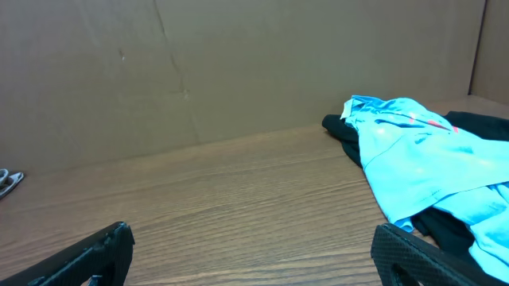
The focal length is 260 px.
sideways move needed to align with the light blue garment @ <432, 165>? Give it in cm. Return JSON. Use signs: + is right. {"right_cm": 23.4}
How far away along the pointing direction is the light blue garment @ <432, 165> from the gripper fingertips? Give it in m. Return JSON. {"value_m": 0.221}
